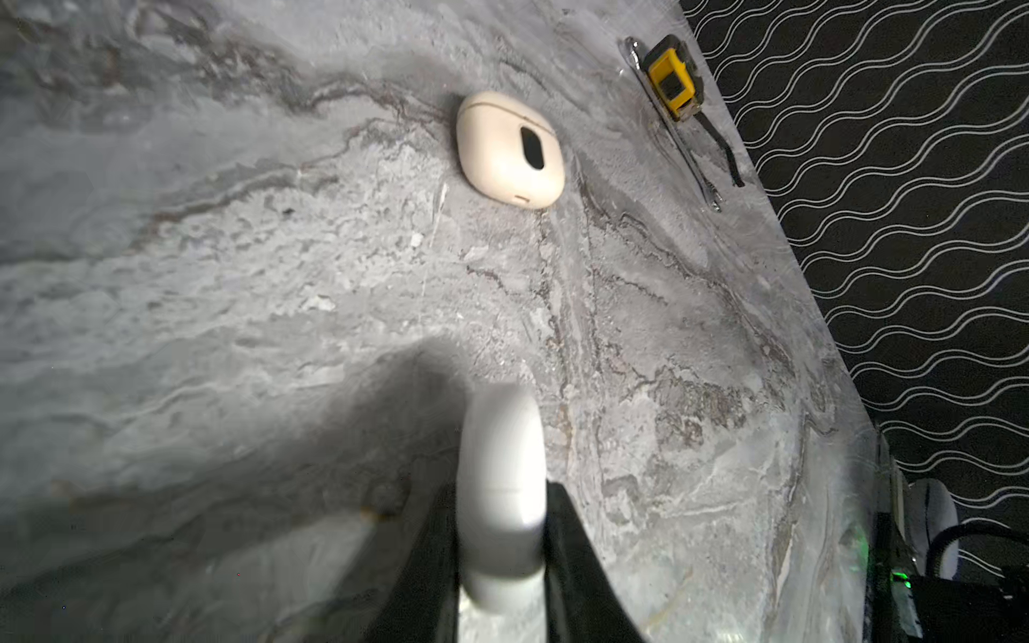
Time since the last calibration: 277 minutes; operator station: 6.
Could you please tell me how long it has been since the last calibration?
It has been 277 minutes since the last calibration.
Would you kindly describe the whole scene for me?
The view looks down on a grey, marble-patterned surface, with a blurry white object close to the camera by the dark gripper. Further away are a cream case, a long metal wrench and a yellow-and-black tape measure. To the right is a dark area with pale wavy lines.
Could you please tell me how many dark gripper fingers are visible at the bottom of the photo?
Two fingers.
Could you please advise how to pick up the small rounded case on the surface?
Please grip it gently by its sides, keeping it level so the lid stays shut and the smooth shell isn't scratched.
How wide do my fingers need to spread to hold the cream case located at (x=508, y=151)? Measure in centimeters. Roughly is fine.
5 centimetres
